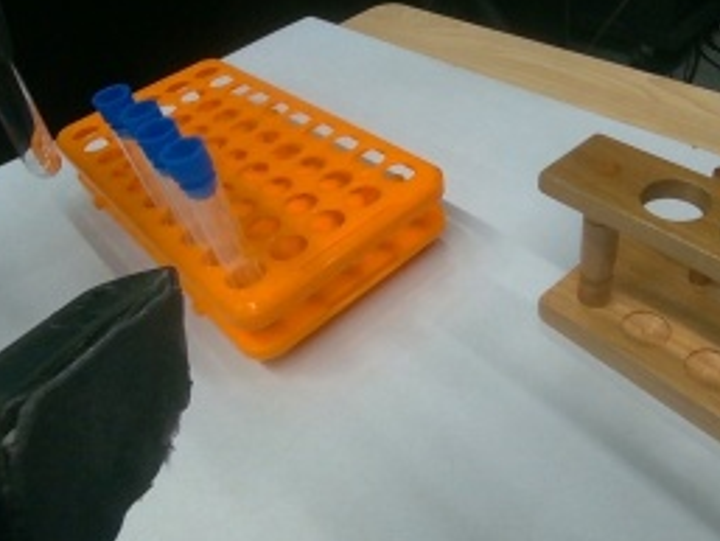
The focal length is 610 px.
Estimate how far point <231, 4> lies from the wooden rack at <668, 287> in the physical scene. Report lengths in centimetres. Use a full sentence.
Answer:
From the wooden rack at <668, 287> to point <231, 4> it is 117.9 cm.
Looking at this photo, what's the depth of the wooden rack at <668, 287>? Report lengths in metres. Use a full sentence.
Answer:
The depth of the wooden rack at <668, 287> is 0.256 m.
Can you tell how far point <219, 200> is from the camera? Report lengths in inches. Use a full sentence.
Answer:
The range from the camera to point <219, 200> is 9.4 in.
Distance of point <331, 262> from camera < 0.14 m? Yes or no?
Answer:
no
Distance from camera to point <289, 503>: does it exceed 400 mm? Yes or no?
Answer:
no
